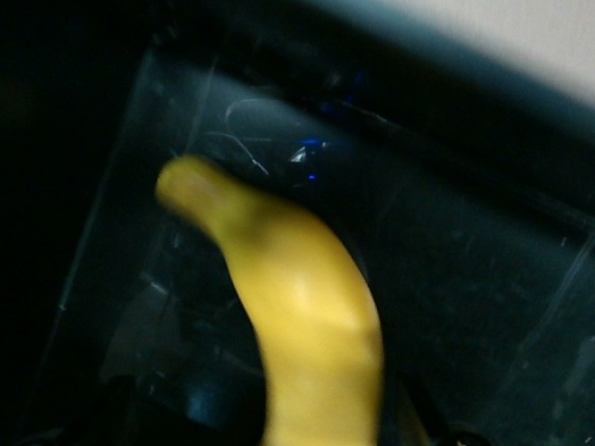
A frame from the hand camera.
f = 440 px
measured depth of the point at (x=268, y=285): 118 mm
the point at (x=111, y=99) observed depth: 148 mm
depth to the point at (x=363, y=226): 153 mm
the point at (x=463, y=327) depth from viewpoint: 161 mm
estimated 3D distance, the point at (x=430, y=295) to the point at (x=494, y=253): 26 mm
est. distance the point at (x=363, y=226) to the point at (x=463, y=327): 53 mm
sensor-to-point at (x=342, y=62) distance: 142 mm
